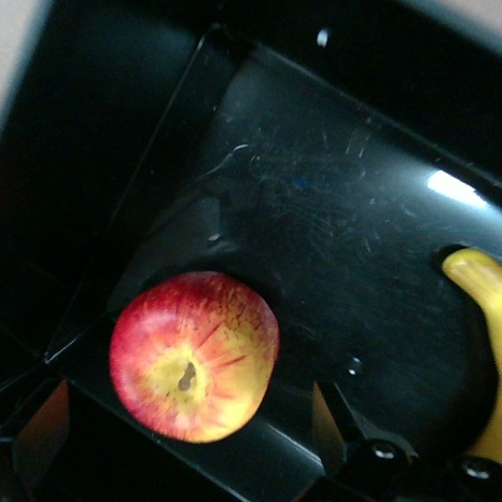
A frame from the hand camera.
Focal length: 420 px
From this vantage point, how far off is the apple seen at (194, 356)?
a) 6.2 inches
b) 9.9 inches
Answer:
a)
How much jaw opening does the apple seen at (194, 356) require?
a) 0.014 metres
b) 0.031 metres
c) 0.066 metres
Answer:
c)
